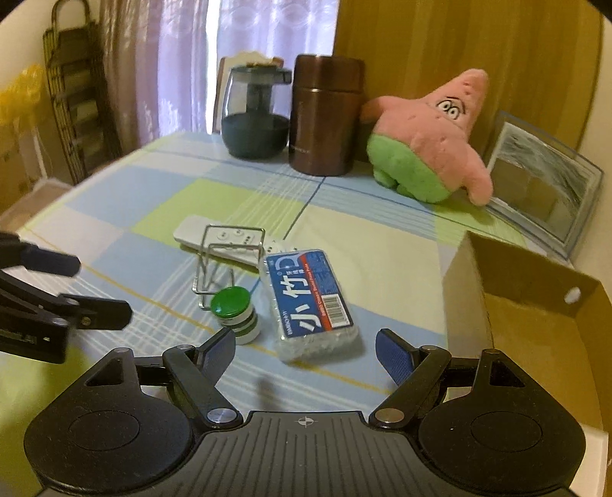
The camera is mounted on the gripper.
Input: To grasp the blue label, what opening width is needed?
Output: 0.047 m
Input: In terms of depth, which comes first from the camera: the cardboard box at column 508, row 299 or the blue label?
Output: the blue label
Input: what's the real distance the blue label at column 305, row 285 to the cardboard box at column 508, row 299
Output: 0.226 m
